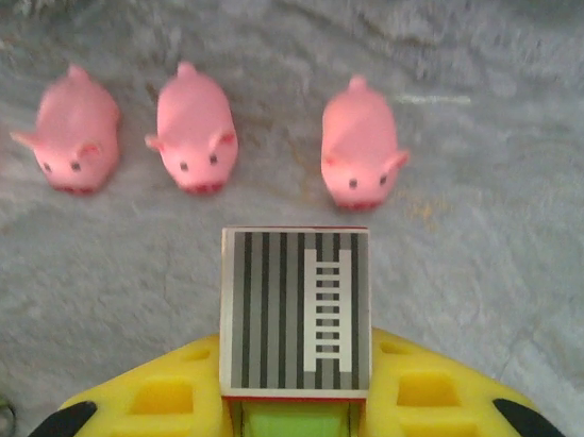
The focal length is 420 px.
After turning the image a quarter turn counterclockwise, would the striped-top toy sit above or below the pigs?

Above

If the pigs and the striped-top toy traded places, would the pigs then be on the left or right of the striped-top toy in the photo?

Right

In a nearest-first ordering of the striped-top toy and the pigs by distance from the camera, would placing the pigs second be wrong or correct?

Correct

